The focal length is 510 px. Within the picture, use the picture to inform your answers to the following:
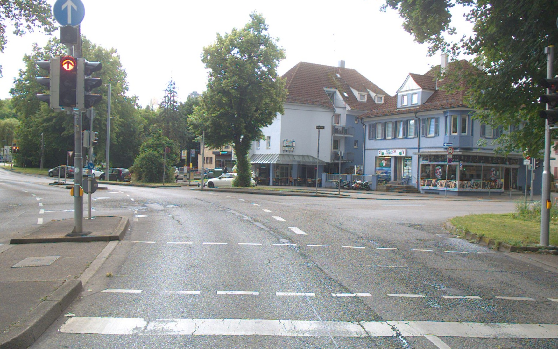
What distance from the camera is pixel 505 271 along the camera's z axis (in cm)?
838

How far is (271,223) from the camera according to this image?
1417 centimetres

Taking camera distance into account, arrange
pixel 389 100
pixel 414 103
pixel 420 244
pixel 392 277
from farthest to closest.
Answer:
pixel 389 100 > pixel 414 103 > pixel 420 244 > pixel 392 277

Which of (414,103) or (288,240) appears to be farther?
(414,103)

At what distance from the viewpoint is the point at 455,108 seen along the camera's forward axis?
43.4m

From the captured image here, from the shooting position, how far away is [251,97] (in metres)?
37.6

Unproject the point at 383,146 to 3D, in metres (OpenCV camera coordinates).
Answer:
(10.61, -2.73, 52.41)

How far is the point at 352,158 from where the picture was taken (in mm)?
61195

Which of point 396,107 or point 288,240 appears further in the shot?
point 396,107

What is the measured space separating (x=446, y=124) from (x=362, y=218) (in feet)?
100

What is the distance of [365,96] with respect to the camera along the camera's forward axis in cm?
6274

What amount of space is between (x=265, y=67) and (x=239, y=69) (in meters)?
2.59

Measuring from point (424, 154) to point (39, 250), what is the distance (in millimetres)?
41870

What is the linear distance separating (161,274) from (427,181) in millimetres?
42163

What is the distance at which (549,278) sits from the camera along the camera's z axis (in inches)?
311

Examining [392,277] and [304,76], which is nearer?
[392,277]

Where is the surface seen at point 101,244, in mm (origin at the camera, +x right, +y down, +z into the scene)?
(-3384, 1266, 9788)

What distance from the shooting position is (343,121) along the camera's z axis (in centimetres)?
6060

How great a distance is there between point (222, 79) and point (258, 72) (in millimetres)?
2657

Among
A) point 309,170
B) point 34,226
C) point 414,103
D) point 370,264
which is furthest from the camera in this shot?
point 309,170

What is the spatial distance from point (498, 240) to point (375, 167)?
4272 cm

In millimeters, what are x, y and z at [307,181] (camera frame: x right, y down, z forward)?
(3336, 801, 60517)

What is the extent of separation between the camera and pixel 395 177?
167 ft
